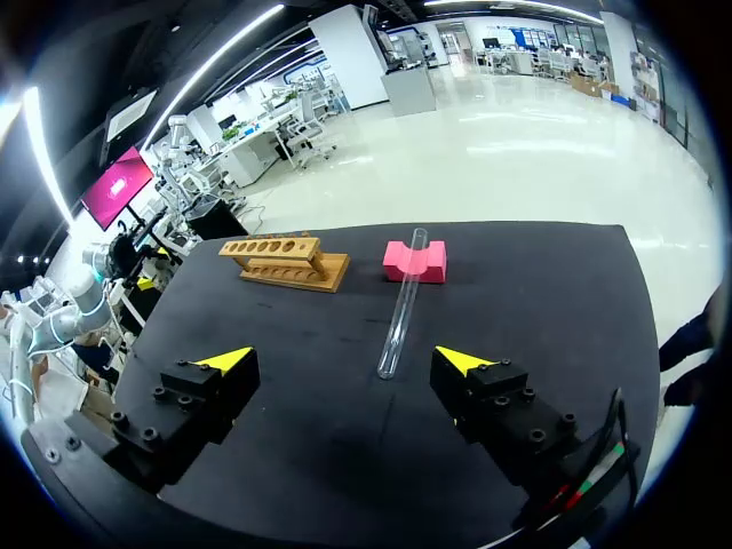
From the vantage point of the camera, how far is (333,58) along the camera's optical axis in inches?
138.21

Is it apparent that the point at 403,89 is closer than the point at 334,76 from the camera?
Yes

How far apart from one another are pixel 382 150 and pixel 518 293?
2698mm

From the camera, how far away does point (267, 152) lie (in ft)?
12.123

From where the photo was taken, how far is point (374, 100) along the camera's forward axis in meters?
4.073

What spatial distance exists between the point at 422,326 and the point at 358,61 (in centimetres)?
516.9

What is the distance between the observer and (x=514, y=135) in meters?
1.902

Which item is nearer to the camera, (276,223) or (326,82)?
(276,223)

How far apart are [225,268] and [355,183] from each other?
190.8 cm

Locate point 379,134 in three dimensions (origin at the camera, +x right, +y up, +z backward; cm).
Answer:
(38.5, 181.1, -295.9)

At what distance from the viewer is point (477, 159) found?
183.6cm

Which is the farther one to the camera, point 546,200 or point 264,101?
point 264,101

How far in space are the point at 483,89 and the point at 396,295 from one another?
485.3 centimetres

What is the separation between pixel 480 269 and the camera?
0.959ft

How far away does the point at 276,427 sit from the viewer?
0.250m

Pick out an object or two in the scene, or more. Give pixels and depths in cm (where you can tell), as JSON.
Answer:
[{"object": "block", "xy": [414, 261], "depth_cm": 31.4}, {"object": "tube", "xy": [403, 302], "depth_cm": 30.2}, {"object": "rack", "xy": [284, 261]}]

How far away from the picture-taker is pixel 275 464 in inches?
8.39

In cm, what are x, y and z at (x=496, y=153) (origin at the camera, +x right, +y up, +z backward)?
(137.4, 106.0, -179.7)
